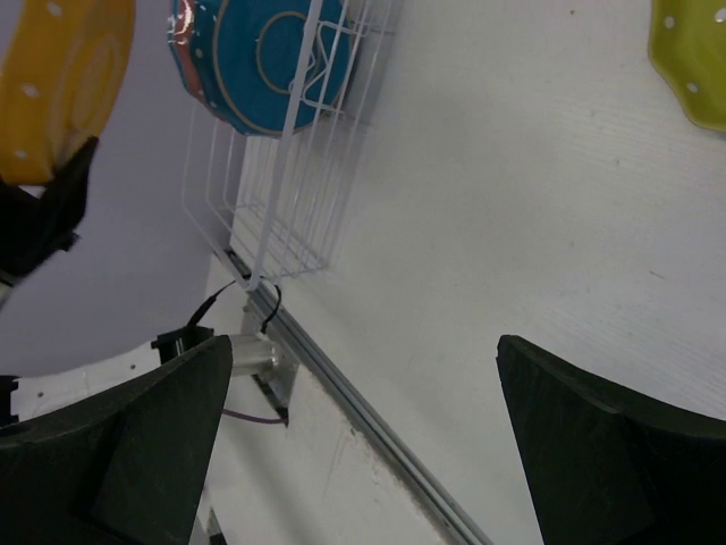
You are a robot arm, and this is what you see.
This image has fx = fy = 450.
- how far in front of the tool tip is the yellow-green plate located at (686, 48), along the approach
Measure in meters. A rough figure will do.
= 0.19
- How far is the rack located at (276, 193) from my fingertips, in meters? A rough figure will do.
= 0.37
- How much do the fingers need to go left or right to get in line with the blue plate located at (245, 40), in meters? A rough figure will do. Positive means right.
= -0.12
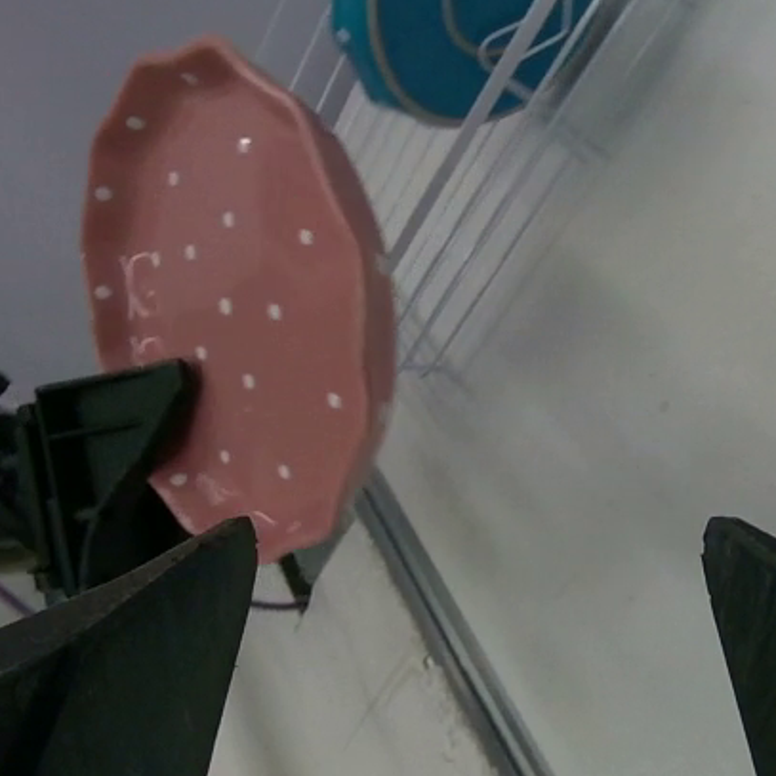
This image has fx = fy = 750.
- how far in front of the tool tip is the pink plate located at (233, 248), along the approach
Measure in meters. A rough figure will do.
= 0.16
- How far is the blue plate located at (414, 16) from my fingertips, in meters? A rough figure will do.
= 0.36
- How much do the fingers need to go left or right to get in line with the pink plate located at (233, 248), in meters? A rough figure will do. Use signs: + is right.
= -0.09
